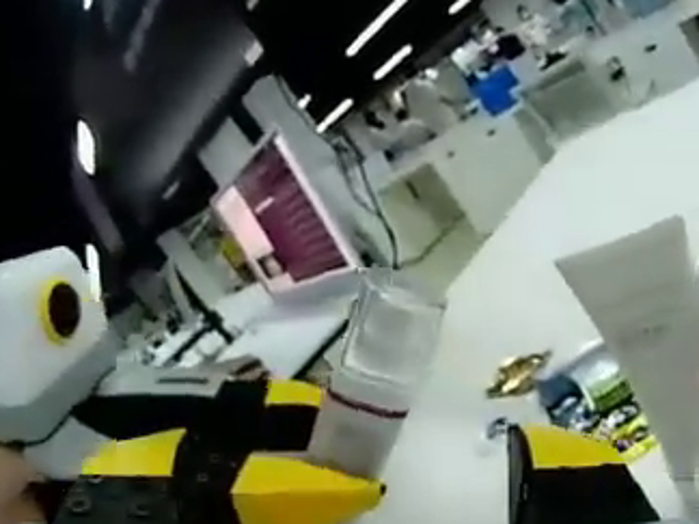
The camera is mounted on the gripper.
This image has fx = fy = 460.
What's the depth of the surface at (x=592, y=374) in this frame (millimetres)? Around 365 mm
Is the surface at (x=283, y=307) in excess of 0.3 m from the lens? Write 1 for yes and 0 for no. 1
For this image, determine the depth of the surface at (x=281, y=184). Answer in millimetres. Around 662 mm
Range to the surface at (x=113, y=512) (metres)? Around 0.070 m
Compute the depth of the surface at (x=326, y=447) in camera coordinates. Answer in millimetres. Around 150 mm
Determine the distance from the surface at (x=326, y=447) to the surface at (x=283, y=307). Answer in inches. Around 27.6 in
